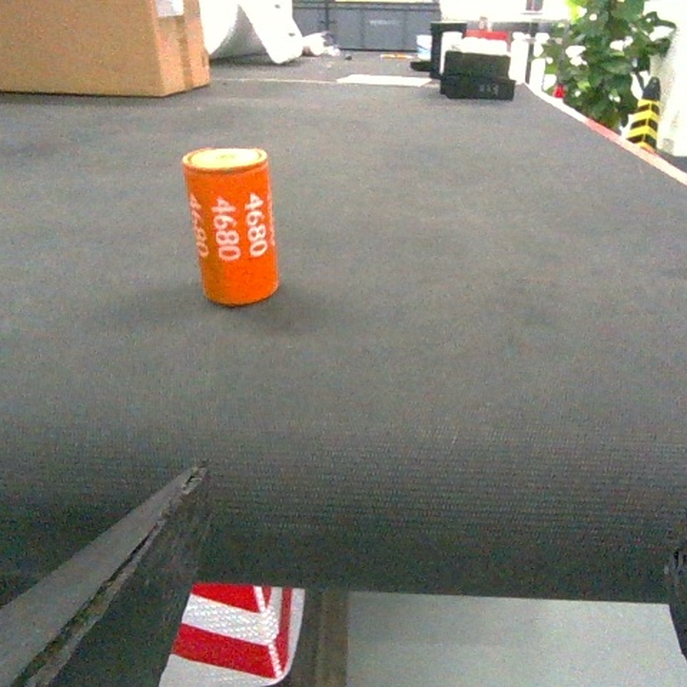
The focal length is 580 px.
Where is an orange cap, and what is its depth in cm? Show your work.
Location: (232, 223)
Edges: (223, 150), (245, 304)
Apparent span = sqrt((245 - 223)^2 + (304 - 150)^2) = 156 px
Actual span ≈ 8.7 cm
Depth = focal length * actual span / apparent span = 580 * 8.7 / 156 = 32.3 cm
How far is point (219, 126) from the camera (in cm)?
84.6
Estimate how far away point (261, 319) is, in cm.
32.7
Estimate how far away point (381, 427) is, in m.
0.25
